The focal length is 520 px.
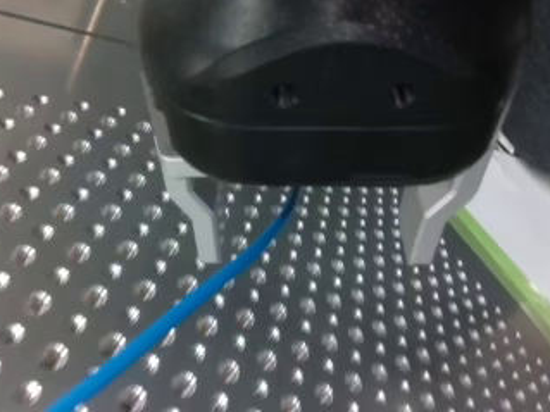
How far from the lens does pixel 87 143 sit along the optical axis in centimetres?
24.4

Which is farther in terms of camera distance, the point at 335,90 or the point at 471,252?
the point at 471,252

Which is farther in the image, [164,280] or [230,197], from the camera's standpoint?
[230,197]

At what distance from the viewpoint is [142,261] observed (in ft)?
0.697

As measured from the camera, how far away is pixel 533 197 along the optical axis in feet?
1.953

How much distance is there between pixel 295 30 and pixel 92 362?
0.138 m

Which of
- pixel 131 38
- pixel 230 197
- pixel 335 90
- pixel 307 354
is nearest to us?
pixel 335 90

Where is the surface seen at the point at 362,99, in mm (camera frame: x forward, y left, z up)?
(81, -14, 16)

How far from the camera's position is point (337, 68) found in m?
0.077

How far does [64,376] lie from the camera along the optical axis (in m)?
0.162

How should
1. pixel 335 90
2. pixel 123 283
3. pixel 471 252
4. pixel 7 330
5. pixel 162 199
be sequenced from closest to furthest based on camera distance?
1. pixel 335 90
2. pixel 7 330
3. pixel 123 283
4. pixel 162 199
5. pixel 471 252

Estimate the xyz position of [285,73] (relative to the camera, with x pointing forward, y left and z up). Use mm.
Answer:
(77, -2, 19)

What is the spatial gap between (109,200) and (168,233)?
0.028m

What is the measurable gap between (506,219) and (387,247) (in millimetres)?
216

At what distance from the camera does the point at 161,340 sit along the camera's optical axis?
0.187 metres

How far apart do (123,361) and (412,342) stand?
162 millimetres

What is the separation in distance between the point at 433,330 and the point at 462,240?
0.131 metres

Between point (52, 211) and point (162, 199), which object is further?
point (162, 199)

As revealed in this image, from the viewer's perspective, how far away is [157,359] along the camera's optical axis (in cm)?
18.4

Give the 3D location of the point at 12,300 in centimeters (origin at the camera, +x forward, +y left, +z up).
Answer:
(17.1, 8.5, -3.1)

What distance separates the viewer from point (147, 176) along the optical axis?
25.1cm

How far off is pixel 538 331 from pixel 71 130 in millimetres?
328

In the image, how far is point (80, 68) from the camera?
0.933ft
